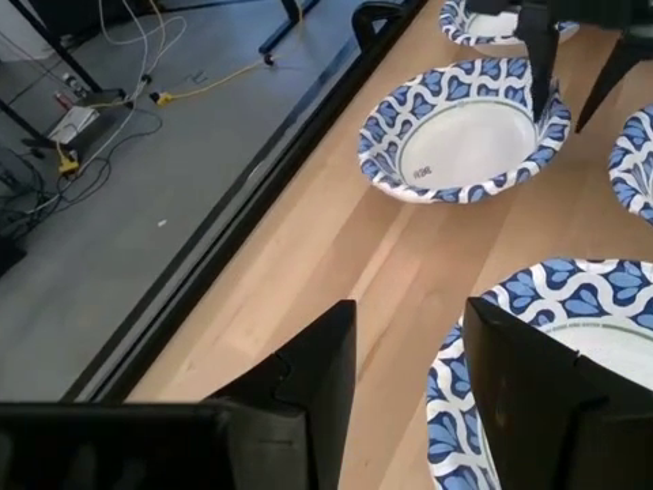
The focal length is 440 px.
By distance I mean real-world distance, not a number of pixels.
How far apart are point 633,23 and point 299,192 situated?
12.28 inches

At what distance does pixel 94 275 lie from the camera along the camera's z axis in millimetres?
2221

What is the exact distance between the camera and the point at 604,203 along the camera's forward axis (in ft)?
1.022

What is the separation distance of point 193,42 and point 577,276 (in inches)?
152.60

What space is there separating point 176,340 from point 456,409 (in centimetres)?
27.1

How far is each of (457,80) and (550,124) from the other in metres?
0.122

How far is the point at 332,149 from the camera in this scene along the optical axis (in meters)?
0.483

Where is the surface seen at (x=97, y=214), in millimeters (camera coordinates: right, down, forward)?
(-1278, -171, 2583)

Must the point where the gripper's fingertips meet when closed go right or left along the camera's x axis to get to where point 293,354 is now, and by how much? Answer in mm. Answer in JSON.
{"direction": "left", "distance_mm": 26}

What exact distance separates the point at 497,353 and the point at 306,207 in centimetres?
37.3

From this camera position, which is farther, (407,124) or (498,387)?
(407,124)

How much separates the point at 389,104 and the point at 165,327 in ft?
0.973

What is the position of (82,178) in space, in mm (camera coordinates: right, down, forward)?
(-1546, -419, 2941)

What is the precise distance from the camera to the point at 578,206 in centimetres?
31.9

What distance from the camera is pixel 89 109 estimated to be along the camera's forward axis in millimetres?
3254

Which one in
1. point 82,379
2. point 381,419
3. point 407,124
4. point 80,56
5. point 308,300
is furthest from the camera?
point 80,56

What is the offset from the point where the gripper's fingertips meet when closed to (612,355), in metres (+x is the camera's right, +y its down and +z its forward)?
(0.143, 0.043, 0.127)

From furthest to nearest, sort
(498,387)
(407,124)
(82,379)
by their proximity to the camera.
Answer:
(82,379)
(407,124)
(498,387)

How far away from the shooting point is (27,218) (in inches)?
112.50

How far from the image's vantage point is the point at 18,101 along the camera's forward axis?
3645mm

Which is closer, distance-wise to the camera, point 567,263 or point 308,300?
point 567,263

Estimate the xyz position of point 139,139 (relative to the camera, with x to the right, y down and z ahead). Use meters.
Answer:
(-1.197, -0.679, 2.953)

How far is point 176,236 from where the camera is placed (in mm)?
2147

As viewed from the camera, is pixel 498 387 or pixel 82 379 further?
pixel 82 379

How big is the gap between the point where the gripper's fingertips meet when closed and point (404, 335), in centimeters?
21.8

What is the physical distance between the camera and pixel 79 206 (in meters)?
2.724

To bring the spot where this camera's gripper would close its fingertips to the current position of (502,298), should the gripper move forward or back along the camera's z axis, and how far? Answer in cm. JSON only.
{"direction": "forward", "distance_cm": 14.6}
